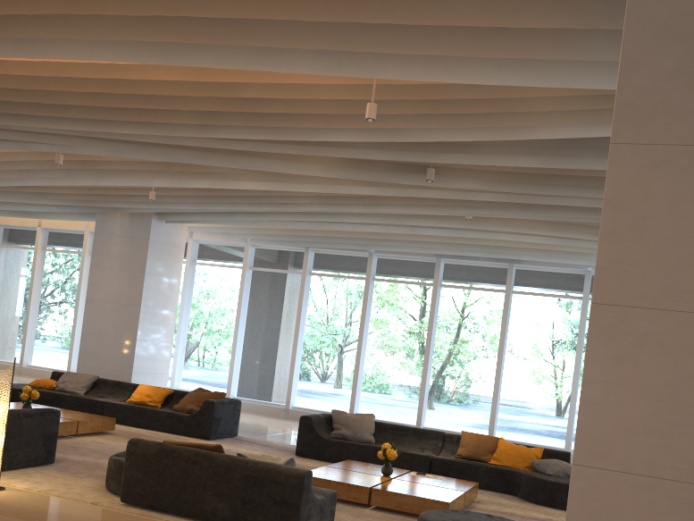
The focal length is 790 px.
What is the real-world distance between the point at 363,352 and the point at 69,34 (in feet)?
34.8

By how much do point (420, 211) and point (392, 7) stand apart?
18.4 ft

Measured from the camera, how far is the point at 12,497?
6.42 m

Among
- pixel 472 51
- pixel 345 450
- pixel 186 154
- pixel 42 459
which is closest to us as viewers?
pixel 472 51

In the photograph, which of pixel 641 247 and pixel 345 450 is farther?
pixel 345 450

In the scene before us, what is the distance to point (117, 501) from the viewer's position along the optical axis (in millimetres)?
6674

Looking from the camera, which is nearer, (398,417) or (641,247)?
(641,247)

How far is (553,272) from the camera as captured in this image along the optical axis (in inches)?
582

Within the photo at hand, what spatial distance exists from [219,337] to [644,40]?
14495 millimetres

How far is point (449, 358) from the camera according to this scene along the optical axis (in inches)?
598

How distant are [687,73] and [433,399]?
41.2ft

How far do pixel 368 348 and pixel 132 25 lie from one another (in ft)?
35.1

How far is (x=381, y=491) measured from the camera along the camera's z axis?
7.69 meters

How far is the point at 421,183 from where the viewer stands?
29.7 ft

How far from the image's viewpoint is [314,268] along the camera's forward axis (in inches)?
645

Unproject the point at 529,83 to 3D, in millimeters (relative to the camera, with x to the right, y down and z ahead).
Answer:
(1236, -1194, 5541)

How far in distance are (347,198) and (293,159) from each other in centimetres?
227

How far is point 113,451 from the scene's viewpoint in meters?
9.20

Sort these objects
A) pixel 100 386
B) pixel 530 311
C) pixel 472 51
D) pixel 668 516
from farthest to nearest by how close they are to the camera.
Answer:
pixel 530 311
pixel 100 386
pixel 472 51
pixel 668 516

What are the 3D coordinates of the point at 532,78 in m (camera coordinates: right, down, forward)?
(1.26, -1.23, 5.54)

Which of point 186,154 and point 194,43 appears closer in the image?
point 194,43

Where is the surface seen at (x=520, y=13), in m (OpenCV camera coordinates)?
(1.06, -1.50, 5.04)

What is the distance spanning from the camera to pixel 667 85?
3.11m
